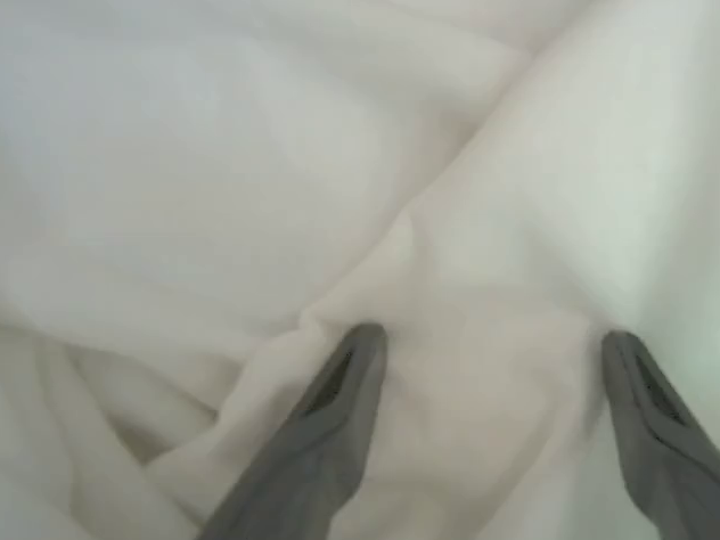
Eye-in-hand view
nearer the camera? the white cloth located at (195, 131) or the spot at pixel (583, 113) The spot at pixel (583, 113)
Camera distance of the spot at pixel (138, 180)? In inches, please. About 4.9 inches
Let me know the depth of the spot at pixel (180, 218). In inches, please. About 4.8 inches
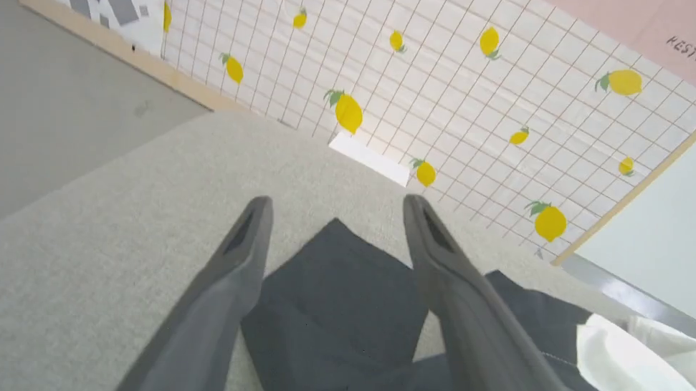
nearer the camera? the sleeve located at (332, 309) or the lemon-patterned grid panel located at (439, 80) The sleeve
Camera distance of the spot at pixel (48, 142)? In inches, please. About 28.1 inches
Let me know the depth of the spot at pixel (312, 170). In inches, please. About 15.2 inches
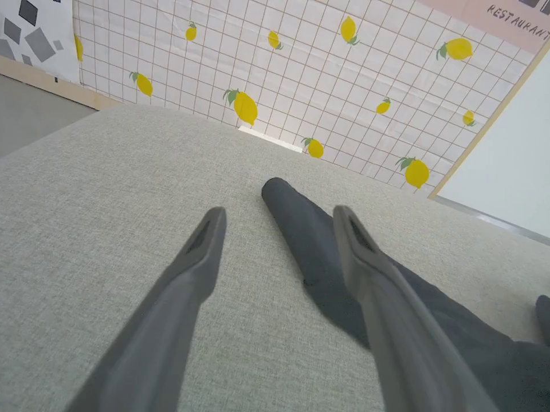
nearer the camera? the lemon-print grid wall located at (303, 68) or the spot at pixel (279, 275) The spot at pixel (279, 275)
Camera distance of the spot at pixel (472, 238)? In inches, please. About 14.1 inches
Let me know the depth of the spot at pixel (101, 234). In inches, please. About 8.1 inches
